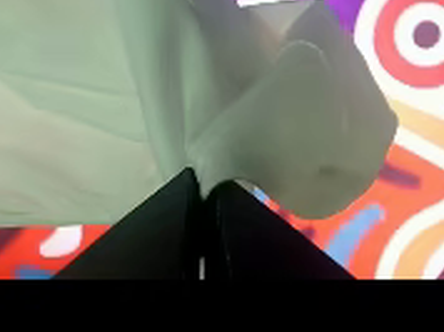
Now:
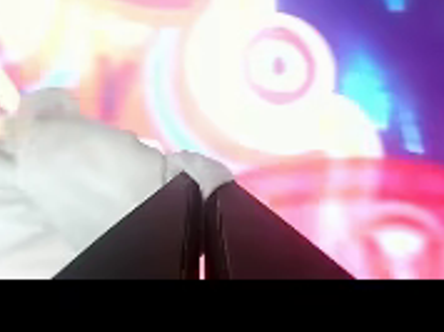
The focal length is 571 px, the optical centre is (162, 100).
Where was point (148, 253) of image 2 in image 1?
on the gripper
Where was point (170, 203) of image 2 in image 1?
on the gripper
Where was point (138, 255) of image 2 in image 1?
on the gripper
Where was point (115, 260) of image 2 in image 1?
on the gripper
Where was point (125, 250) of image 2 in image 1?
on the gripper
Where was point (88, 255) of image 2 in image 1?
on the gripper
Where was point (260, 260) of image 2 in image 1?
on the gripper
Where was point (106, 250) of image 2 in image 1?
on the gripper
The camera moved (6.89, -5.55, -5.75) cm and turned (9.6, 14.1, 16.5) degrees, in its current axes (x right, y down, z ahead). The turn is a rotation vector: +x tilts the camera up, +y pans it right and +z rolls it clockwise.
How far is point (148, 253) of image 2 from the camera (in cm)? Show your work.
Same point in image 1: it moves with the camera, so can't triangulate
Depth by eye: about 10.7 cm
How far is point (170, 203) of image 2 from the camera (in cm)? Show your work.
Same point in image 1: it moves with the camera, so can't triangulate
Depth by eye: about 13.5 cm
